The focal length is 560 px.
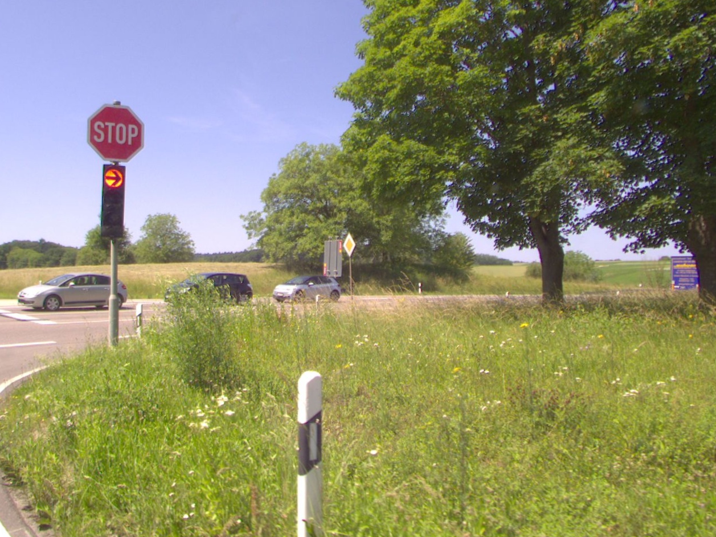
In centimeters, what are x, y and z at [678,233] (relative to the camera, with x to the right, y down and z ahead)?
(931, -99, 1784)

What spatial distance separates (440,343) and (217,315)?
3.20m

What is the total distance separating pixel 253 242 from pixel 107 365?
153 feet

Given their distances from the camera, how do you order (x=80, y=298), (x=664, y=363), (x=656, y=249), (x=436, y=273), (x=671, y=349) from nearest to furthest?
(x=664, y=363), (x=671, y=349), (x=656, y=249), (x=80, y=298), (x=436, y=273)

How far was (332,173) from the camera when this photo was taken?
53624 millimetres

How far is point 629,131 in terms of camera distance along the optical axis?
12795mm

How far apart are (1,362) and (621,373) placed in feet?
31.7

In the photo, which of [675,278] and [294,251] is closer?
[294,251]

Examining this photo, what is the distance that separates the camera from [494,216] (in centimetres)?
1734

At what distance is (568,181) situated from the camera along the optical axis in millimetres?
11818

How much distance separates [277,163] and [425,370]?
50.7m

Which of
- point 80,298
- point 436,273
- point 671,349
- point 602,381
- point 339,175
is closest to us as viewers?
point 602,381

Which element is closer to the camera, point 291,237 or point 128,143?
point 128,143

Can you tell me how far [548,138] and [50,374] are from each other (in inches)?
446

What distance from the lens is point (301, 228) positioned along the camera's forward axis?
170 feet

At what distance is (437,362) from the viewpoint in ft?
24.2

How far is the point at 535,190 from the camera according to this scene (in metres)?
13.4

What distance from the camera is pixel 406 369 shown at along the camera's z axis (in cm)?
677

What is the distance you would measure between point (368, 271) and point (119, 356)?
4743 centimetres

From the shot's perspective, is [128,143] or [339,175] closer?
[128,143]

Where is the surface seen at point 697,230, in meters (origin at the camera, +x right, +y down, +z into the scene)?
(8.04, -0.87, 14.60)

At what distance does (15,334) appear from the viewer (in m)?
13.2

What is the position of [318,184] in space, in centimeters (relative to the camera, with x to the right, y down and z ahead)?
(-366, -744, 5129)
